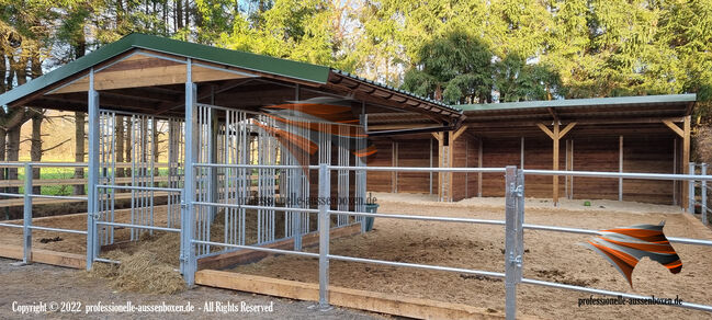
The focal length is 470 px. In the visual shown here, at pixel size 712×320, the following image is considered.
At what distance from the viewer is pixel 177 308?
3723mm

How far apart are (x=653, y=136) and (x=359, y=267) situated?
37.7 feet

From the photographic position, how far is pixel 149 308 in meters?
3.70

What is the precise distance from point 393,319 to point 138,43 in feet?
11.5

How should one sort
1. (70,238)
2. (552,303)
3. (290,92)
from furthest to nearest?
1. (70,238)
2. (290,92)
3. (552,303)

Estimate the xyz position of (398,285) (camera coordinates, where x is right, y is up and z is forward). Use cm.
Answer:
(41, -120, 447)

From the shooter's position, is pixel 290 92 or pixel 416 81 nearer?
pixel 290 92

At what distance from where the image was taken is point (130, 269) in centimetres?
435

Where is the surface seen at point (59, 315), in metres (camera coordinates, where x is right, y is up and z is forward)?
(-2.27, -1.19, 3.58)

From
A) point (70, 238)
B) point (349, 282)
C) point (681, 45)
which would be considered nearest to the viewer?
point (349, 282)

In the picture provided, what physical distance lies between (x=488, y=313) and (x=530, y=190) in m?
12.5

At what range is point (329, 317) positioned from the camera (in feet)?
11.4

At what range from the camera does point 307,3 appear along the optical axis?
1919cm

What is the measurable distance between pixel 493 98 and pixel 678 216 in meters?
13.0

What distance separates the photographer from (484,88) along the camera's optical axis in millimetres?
19297

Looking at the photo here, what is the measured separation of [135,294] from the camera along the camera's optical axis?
4.07 meters

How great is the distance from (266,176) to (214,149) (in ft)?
5.01

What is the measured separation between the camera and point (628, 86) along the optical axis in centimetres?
1848

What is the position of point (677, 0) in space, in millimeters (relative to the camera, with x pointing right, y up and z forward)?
(11977, 5948, 17422)

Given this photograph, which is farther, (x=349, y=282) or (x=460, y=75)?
(x=460, y=75)

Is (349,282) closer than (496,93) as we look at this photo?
Yes

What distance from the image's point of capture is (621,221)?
9625 mm

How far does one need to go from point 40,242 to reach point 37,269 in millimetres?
2033
